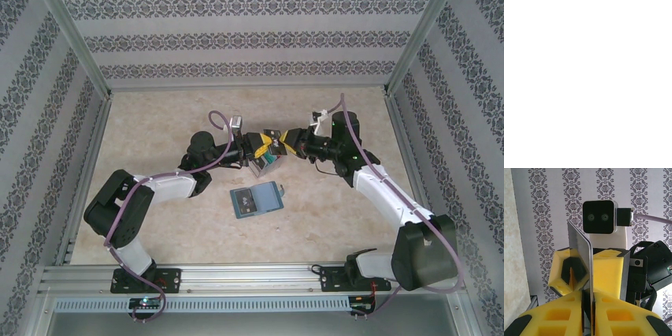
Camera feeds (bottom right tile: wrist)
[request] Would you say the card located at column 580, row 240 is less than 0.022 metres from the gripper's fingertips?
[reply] no
